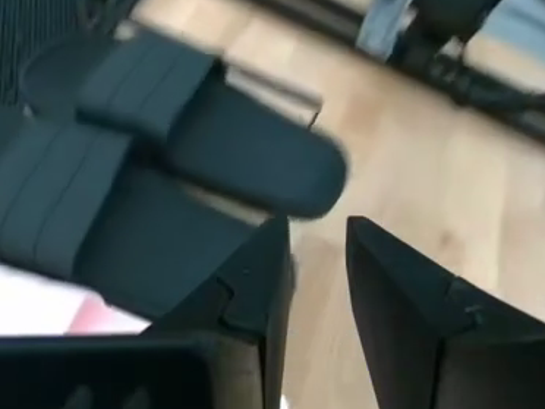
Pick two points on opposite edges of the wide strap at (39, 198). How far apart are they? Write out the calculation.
Real size ≈ 8.7 cm
Edge pixels: (10, 263), (74, 123)
Size in the image = sqrt((74 - 10)^2 + (263 - 123)^2) = 154 px
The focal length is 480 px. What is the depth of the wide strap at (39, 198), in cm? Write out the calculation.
Distance = focal length * real size / size in the image = 480 * 8.7 / 154 = 27.1 cm
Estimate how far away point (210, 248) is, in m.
0.296
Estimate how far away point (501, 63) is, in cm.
75.2
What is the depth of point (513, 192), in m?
0.628
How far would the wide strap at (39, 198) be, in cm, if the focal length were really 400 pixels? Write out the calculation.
Distance = focal length * real size / size in the image = 400 * 8.7 / 154 = 22.6 cm
